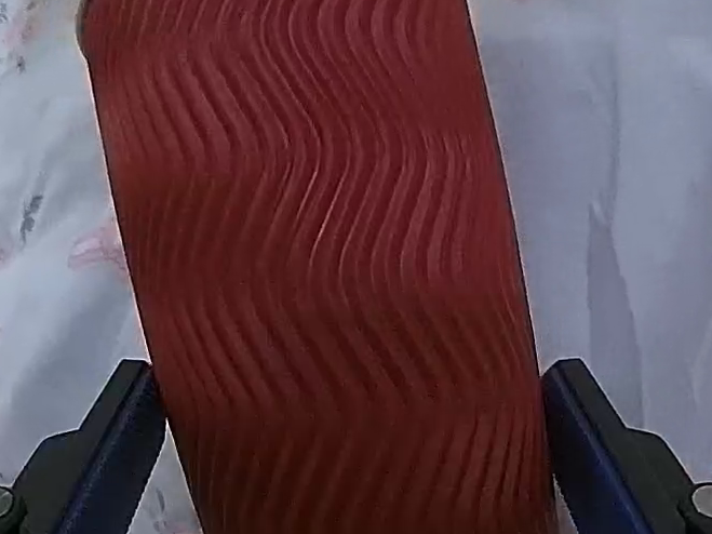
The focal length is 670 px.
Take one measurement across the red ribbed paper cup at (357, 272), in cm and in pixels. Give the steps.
Real size ~ 6.4 cm
Edges: (139, 319), (516, 239)
Size in the image = sqrt((516 - 139)**2 + (319 - 239)**2) = 385 px
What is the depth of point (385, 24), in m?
0.10
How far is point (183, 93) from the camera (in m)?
0.10
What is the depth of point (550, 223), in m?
0.14
